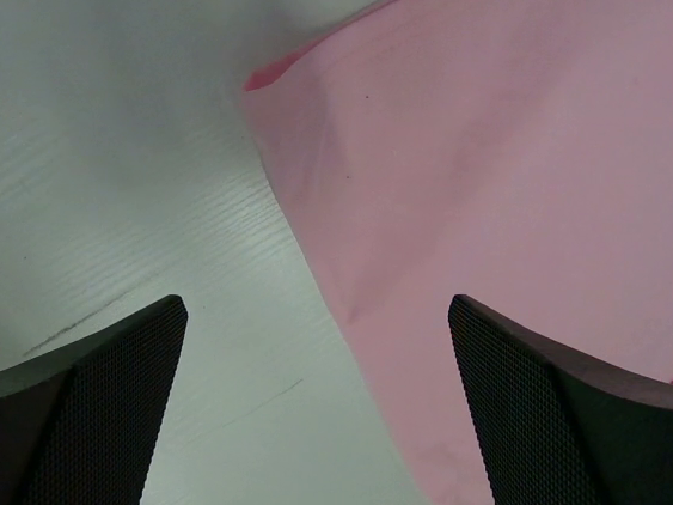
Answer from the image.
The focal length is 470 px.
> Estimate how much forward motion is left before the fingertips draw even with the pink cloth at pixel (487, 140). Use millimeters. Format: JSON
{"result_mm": 105}
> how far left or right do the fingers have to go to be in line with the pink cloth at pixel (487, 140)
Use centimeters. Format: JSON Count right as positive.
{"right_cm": 8}
